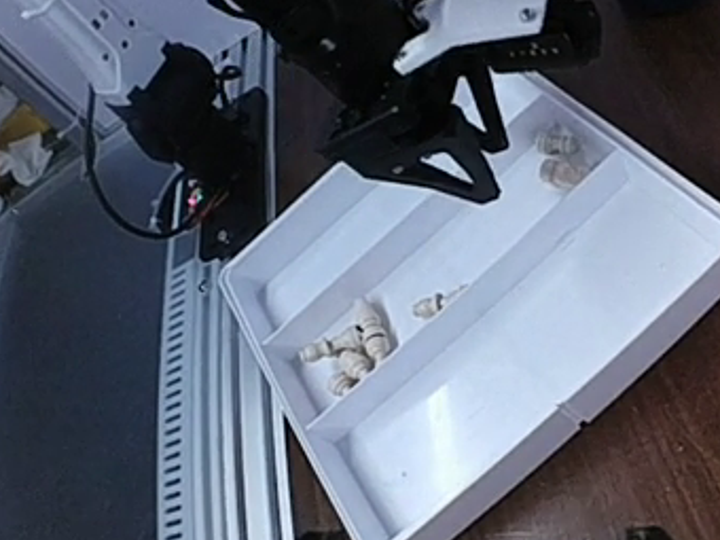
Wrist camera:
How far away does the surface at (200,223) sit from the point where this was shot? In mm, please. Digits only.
662
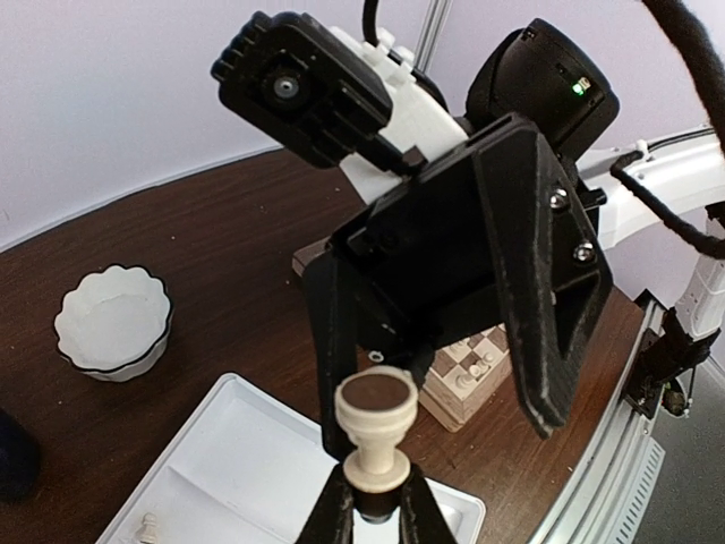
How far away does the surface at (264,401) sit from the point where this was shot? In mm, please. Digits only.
328
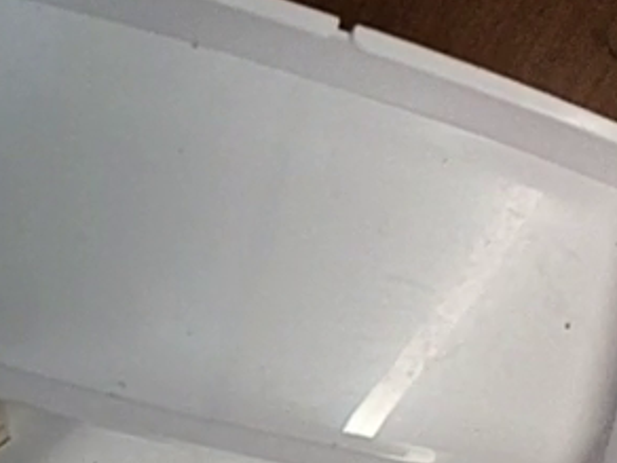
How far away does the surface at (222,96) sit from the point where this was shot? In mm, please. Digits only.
190
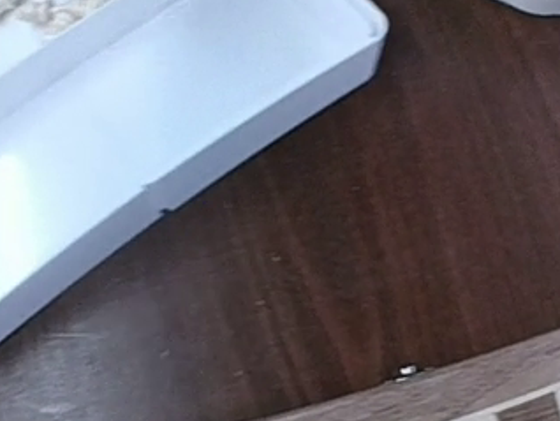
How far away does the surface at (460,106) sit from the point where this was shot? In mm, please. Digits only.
307
